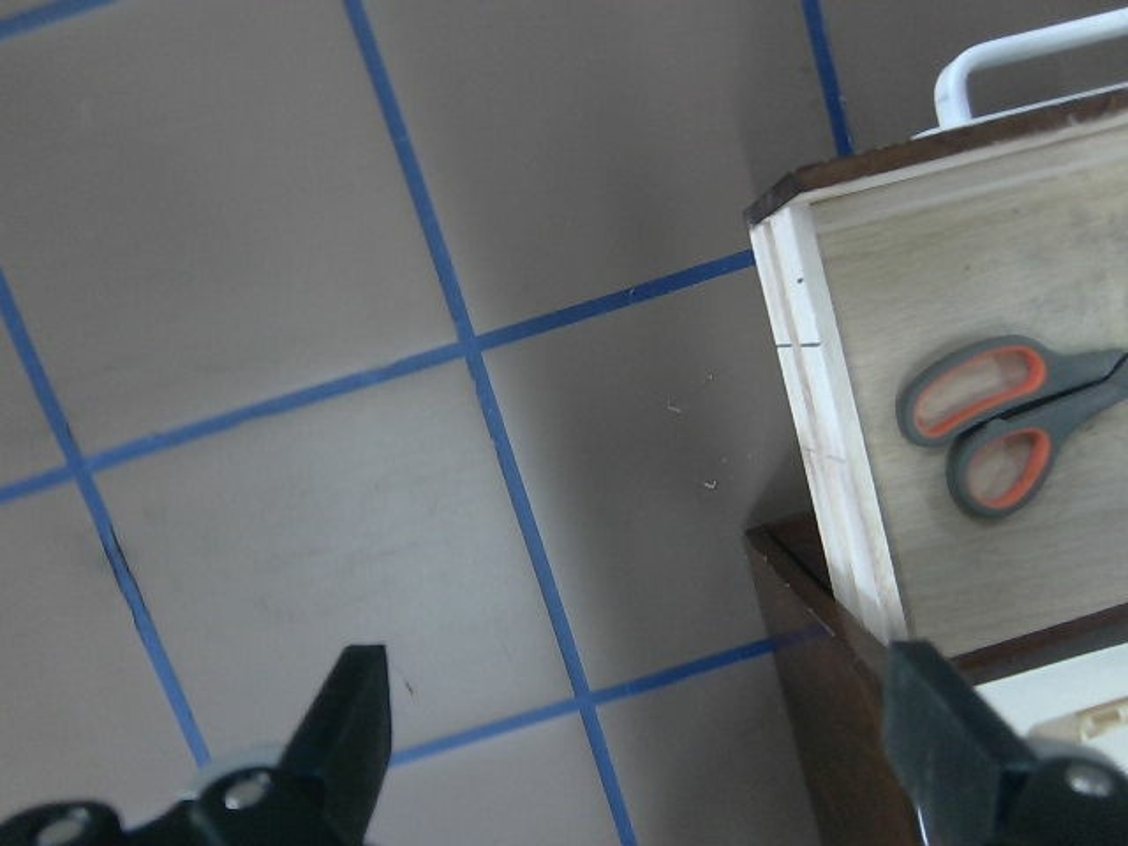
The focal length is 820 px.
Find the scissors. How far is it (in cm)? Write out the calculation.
Location: (1009, 397)
Edges: (963, 348), (1060, 445)
Size in the image = sqrt((1060 - 963)**2 + (445 - 348)**2) = 137 px
True size ~ 6.4 cm
Depth = focal length * true size / size in the image = 820 * 6.4 / 137 = 38.3 cm
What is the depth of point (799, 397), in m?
0.386
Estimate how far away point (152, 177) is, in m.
0.468
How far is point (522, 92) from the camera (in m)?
0.467
